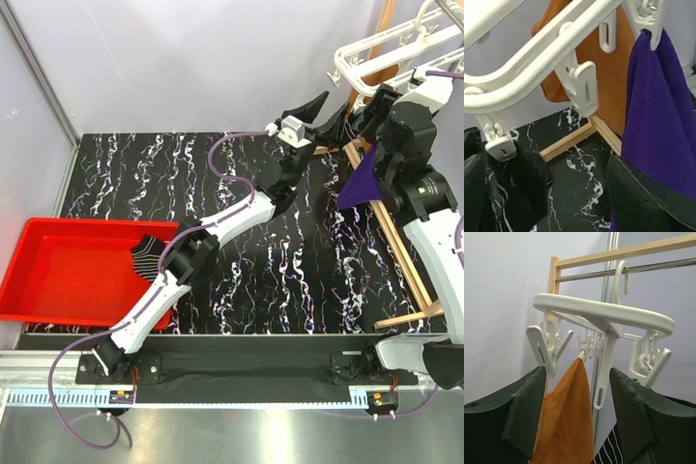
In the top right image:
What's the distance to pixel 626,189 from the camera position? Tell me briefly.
The image puts pixel 626,189 at a depth of 4.5 inches.

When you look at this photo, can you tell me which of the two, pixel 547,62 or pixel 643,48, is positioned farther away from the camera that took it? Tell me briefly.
For pixel 547,62 versus pixel 643,48, the deeper object is pixel 643,48.

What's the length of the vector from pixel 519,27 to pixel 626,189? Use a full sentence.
The segment joining pixel 519,27 and pixel 626,189 has a length of 18.6 inches.

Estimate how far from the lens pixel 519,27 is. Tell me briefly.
The distance from the camera to pixel 519,27 is 21.2 inches.

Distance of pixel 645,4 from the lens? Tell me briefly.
The camera sees pixel 645,4 at a depth of 8.5 inches.

